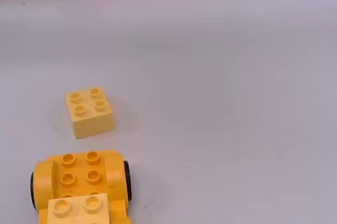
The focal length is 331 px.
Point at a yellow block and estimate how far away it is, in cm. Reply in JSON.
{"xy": [91, 112], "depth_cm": 25.4}
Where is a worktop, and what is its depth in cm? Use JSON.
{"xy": [234, 145], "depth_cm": 25.6}
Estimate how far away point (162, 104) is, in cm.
28.8
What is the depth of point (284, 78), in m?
0.312
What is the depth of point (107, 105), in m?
0.259
